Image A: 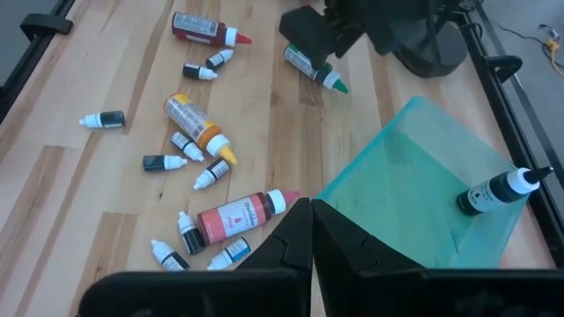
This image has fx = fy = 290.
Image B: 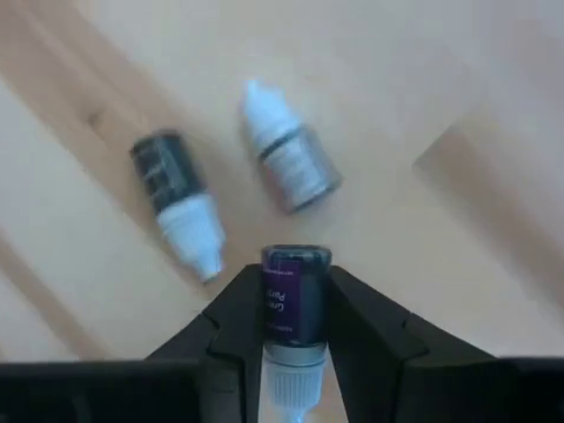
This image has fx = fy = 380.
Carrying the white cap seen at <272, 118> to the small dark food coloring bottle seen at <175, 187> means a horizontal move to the left in the frame.
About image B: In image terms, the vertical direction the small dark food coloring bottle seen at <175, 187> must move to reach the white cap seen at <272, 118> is up.
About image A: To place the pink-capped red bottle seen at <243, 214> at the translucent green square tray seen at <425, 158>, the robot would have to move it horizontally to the right in the image.
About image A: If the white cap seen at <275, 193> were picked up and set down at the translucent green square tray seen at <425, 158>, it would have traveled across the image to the right.
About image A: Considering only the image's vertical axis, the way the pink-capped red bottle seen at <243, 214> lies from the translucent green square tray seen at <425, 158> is down.
